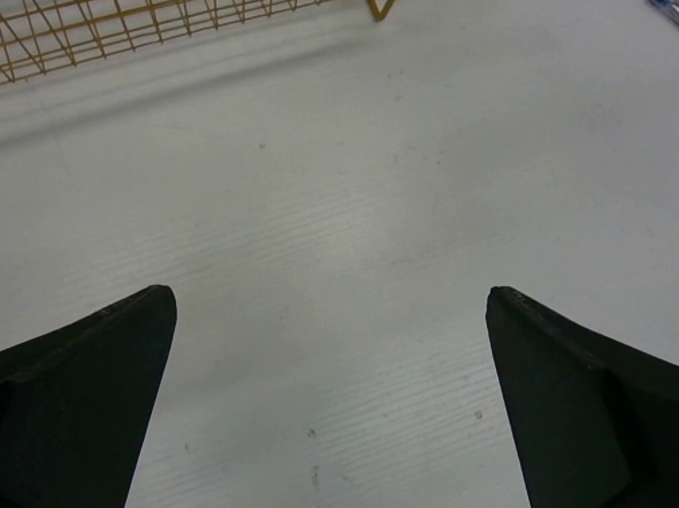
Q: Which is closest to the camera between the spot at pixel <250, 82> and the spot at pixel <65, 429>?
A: the spot at pixel <65, 429>
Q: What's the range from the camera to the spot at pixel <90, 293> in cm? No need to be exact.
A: 26 cm
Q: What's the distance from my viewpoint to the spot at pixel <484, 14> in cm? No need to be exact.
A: 32 cm
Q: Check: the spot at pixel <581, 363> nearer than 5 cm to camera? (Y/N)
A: N
